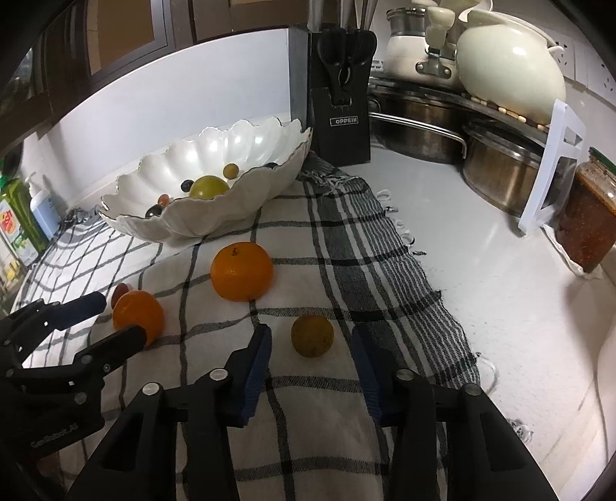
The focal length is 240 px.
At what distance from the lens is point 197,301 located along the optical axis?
6.91 inches

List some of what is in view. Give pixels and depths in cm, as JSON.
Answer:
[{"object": "checked cloth", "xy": [346, 247], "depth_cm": 20.4}, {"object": "pots", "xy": [497, 174], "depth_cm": 21.8}]

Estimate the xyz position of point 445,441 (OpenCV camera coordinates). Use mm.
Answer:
(75, 99, 90)

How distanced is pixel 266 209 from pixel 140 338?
0.185 meters

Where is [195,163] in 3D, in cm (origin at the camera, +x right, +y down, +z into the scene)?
(-19.7, -17.1, 34.0)

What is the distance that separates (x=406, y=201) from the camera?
251 mm

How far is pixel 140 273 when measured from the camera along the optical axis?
202 mm

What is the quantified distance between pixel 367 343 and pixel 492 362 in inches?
4.30

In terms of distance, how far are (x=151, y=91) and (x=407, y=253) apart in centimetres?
49.9

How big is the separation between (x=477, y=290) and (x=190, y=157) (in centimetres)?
43.5

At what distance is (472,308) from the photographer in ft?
0.494

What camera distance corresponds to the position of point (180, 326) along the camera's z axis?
159 millimetres

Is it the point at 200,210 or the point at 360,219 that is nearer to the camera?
the point at 200,210

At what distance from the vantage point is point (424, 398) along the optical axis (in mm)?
61

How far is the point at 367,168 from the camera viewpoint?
31.6 centimetres

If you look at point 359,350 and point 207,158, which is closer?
point 359,350

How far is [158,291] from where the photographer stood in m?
0.185

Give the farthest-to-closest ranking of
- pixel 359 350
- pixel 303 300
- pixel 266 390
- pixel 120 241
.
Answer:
pixel 120 241, pixel 303 300, pixel 266 390, pixel 359 350
